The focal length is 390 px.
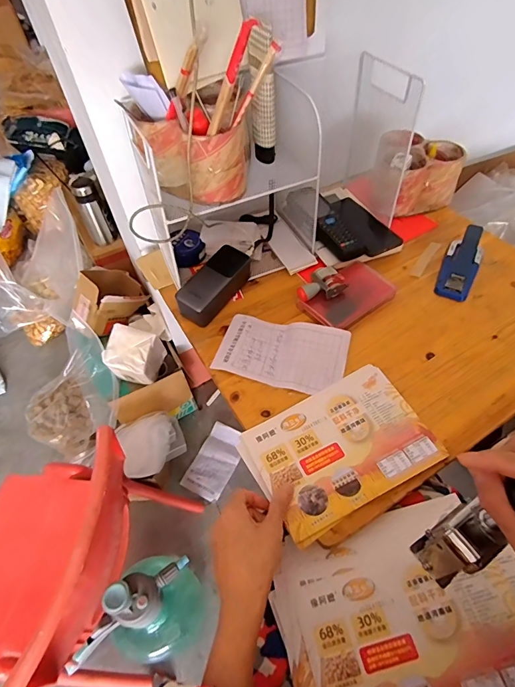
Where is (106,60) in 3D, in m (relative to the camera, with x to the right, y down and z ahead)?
(-0.192, -0.361, 0.494)

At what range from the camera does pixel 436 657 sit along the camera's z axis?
0.374 m

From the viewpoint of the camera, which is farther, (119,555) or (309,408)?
(119,555)

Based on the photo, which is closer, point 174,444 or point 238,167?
point 238,167

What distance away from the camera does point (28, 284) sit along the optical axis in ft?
4.073

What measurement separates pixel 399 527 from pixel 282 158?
563 mm

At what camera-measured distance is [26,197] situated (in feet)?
4.089

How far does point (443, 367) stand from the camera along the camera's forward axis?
54.1 centimetres

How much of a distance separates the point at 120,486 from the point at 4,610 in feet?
0.821

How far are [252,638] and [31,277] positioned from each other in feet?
4.129

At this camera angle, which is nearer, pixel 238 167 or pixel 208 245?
pixel 238 167

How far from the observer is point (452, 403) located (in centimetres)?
50.9

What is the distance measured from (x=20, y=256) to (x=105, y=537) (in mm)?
1167

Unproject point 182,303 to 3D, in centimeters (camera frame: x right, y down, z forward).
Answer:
(-11.1, -5.9, 58.1)

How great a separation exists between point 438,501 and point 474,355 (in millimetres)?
216

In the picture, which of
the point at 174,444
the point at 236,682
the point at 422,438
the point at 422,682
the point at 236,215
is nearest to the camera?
the point at 236,682

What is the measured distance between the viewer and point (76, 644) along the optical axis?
0.517 meters

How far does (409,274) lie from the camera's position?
640mm

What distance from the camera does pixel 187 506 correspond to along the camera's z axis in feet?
2.914

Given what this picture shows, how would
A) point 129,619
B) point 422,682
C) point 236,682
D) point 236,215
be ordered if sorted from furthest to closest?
point 236,215, point 129,619, point 422,682, point 236,682

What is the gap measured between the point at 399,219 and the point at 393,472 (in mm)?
474

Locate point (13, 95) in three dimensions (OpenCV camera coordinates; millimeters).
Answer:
(-991, -1009, 1579)

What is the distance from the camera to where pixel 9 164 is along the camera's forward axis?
119.8 cm
